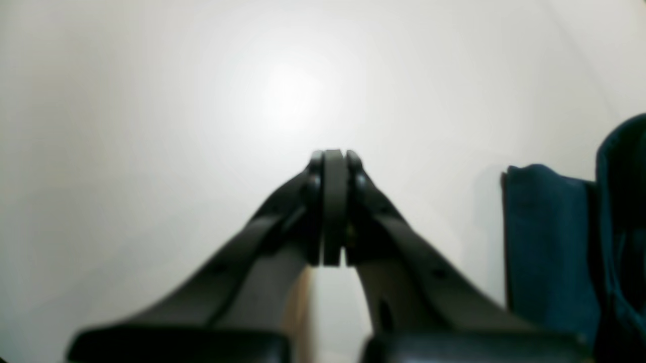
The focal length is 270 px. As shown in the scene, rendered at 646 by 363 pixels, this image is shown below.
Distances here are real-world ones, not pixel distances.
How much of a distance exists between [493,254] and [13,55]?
0.996 feet

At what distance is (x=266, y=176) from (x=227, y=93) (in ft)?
0.18

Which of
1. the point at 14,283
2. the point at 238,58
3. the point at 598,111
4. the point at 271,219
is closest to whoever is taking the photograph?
the point at 271,219

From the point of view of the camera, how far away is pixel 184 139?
148mm

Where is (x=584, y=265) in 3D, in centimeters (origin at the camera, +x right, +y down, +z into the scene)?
(16.2, 5.1, 17.0)

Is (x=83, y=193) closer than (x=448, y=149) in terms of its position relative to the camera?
Yes

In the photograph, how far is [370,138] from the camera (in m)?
0.18

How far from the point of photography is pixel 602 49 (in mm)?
261

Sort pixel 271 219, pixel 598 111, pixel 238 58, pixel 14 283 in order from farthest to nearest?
pixel 598 111
pixel 238 58
pixel 14 283
pixel 271 219

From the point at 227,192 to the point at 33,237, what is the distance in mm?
85

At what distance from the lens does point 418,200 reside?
182 mm

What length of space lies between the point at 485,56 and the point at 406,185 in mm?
138

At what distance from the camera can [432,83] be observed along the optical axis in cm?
20.6

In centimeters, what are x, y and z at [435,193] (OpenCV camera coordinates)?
(7.3, 0.6, 18.6)

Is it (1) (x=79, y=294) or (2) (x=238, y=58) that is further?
(2) (x=238, y=58)

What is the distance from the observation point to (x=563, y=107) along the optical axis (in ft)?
0.78

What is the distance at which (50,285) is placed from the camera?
0.389 ft

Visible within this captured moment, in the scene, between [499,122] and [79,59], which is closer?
[79,59]

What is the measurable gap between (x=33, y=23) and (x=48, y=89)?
0.04 meters

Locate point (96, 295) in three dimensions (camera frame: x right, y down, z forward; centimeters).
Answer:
(-10.5, 5.0, 12.2)

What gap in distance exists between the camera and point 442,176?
0.626ft

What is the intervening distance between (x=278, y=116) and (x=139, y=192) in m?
0.09

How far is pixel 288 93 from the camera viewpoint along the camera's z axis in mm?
173
